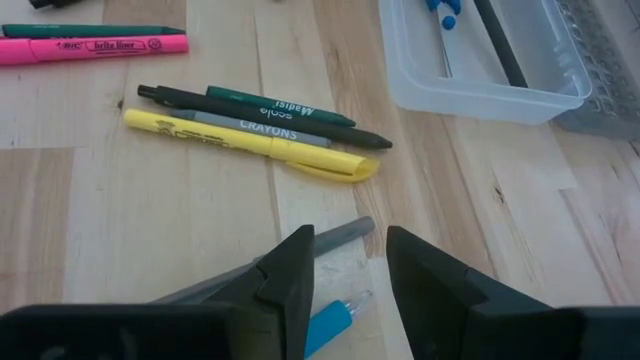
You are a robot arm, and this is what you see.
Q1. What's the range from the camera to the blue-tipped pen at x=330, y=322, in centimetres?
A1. 14.8

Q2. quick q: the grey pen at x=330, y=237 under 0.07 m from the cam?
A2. No

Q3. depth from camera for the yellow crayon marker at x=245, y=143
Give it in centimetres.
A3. 17.3

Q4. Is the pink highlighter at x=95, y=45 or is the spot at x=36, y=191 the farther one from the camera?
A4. pink highlighter at x=95, y=45

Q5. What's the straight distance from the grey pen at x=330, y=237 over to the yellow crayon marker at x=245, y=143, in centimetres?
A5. 6.7

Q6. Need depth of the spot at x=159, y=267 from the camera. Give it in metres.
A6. 0.147

